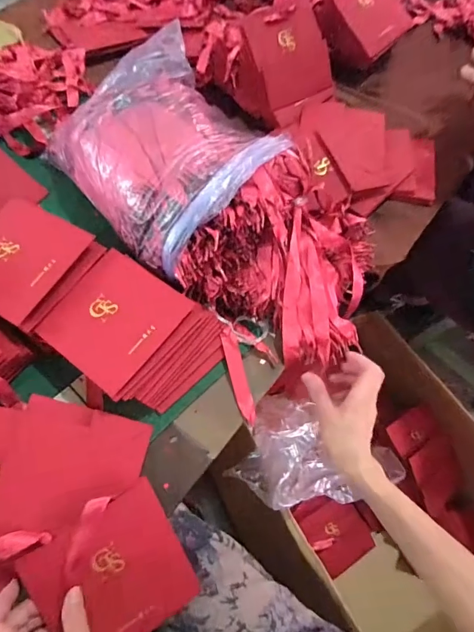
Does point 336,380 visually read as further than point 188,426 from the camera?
Yes

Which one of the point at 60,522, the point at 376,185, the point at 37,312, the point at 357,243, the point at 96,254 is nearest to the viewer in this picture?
the point at 60,522

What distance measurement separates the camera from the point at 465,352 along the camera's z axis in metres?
0.979

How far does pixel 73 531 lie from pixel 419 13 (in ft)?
3.819

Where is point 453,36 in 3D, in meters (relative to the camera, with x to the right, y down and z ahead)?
(0.451, -0.582, 0.874)

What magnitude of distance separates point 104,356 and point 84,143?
0.958 ft

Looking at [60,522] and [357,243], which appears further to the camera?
[357,243]

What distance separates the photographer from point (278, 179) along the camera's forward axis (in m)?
0.517

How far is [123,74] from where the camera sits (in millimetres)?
567

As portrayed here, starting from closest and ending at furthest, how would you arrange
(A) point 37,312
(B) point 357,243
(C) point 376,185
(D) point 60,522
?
(D) point 60,522 < (A) point 37,312 < (B) point 357,243 < (C) point 376,185

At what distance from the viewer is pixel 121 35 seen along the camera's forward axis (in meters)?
0.796

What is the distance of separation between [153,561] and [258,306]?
30.9cm

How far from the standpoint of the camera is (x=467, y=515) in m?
0.816

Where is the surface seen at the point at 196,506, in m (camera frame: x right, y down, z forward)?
(-0.092, 0.426, 0.868)

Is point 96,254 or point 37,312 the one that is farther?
point 96,254

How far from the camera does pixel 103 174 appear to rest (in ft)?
1.685

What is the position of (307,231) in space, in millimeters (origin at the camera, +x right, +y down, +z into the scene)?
(92, -110, 530)

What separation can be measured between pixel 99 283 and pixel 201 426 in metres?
0.212

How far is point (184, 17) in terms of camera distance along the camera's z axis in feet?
2.641

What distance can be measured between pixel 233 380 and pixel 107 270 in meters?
0.206

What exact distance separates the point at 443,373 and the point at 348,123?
693mm

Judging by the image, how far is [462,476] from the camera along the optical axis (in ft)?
2.674

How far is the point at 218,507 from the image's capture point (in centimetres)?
87.7
